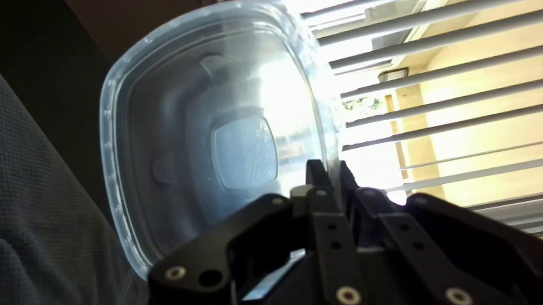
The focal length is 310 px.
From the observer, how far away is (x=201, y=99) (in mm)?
228

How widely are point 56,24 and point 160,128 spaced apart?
314mm

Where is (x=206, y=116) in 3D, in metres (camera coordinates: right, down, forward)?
(-0.049, -0.028, 0.232)

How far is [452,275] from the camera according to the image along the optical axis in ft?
0.25

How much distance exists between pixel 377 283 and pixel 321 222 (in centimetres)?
2.4

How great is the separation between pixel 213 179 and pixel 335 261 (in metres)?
0.17

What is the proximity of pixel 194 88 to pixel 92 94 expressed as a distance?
1.035 feet

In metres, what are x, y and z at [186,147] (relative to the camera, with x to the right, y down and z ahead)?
(-0.065, -0.005, 0.236)

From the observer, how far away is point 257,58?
0.21m

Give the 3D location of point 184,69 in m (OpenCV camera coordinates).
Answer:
(-0.061, -0.059, 0.217)

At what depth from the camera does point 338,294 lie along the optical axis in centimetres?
7.0

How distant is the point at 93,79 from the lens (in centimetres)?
46.7

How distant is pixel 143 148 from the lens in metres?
0.23

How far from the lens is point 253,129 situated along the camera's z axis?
0.23 m

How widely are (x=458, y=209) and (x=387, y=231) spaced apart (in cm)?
3.7

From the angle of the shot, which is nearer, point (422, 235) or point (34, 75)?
point (422, 235)

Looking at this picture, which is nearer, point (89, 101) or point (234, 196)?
point (234, 196)

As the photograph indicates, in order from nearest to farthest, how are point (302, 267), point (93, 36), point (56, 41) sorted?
point (302, 267) < point (56, 41) < point (93, 36)

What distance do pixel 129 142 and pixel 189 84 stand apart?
0.06 m

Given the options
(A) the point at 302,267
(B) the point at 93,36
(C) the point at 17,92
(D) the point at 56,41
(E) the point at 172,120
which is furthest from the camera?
(B) the point at 93,36

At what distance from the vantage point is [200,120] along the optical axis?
0.23 m

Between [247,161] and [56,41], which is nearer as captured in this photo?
[247,161]

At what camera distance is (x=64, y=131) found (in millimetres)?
387
